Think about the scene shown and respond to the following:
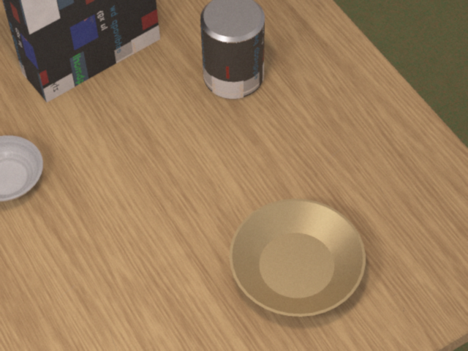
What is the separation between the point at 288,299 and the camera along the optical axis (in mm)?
1118

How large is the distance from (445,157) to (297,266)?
0.230 m

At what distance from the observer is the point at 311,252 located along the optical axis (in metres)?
1.152

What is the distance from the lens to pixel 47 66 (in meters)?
1.235

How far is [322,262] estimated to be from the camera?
1145 millimetres

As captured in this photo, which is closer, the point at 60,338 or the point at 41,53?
the point at 60,338

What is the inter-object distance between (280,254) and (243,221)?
0.054 m

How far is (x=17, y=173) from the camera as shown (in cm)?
121.6

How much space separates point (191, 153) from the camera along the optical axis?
48.63 inches

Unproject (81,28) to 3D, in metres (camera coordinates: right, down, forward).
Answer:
(-0.177, -0.170, 1.228)

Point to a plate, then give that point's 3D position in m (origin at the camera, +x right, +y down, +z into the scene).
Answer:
(297, 257), at (0.069, 0.089, 1.149)

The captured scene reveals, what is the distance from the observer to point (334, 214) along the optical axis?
1.158 metres

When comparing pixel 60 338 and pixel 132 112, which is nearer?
pixel 60 338

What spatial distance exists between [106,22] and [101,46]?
0.119 feet

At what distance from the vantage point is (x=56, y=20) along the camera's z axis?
1.192 m

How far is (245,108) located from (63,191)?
0.238 metres

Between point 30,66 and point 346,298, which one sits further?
point 30,66

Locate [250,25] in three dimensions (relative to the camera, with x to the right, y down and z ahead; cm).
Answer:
(1.9, -17.0, 120.0)
